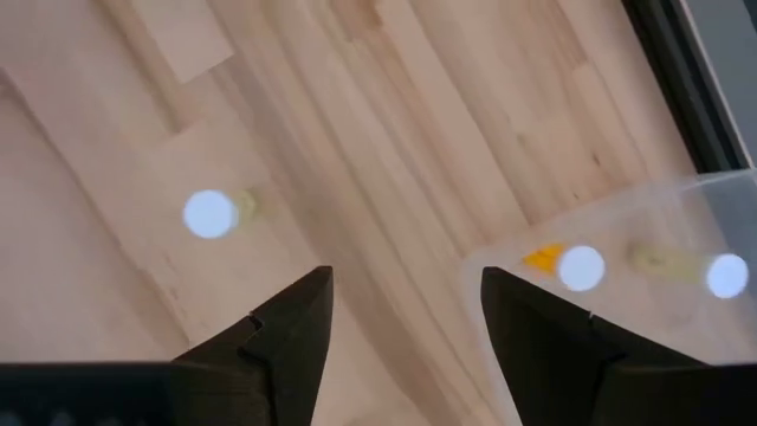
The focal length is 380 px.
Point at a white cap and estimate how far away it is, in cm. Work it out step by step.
Location: (211, 212)
Opposite edges: (192, 195), (228, 231)
Apparent size = √((228 - 192)² + (231 - 195)²) = 51 px
Real size ≈ 2.7 cm
Distance = focal length · real size / apparent size = 380 · 2.7 / 51 = 20.1 cm
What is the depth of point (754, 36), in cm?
26.9
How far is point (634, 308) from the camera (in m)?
0.295
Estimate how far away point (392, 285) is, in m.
0.280
